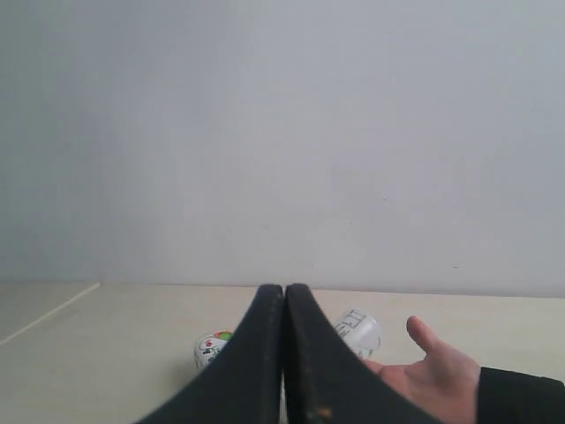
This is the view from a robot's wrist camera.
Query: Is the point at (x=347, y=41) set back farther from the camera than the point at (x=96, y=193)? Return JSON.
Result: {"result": false}
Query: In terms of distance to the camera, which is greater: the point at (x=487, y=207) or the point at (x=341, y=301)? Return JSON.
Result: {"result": "point at (x=341, y=301)"}
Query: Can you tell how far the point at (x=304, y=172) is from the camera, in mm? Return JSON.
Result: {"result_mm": 769}
